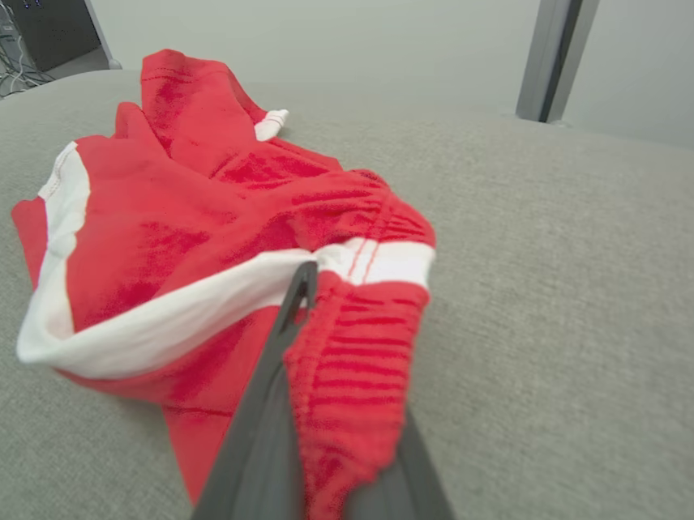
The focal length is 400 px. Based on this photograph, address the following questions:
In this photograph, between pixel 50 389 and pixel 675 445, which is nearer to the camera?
pixel 675 445

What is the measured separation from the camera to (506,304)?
177 mm

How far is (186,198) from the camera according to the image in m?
0.16

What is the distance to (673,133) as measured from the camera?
0.52 metres

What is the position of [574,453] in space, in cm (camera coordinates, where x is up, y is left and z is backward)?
(-6.3, -7.4, -13.2)

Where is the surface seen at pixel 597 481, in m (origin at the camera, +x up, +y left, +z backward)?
(-0.069, -0.078, -0.126)

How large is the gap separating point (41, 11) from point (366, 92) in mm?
1681

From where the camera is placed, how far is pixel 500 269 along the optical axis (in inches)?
7.64

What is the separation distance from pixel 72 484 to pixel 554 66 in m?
0.67

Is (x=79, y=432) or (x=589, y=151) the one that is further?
(x=589, y=151)

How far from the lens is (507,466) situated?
0.13m

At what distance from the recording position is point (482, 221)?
8.71 inches

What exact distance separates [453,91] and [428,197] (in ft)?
1.52

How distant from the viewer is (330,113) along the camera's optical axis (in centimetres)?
35.2

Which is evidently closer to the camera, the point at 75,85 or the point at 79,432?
the point at 79,432

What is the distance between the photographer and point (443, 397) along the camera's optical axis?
0.15 metres

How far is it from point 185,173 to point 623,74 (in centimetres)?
58.5
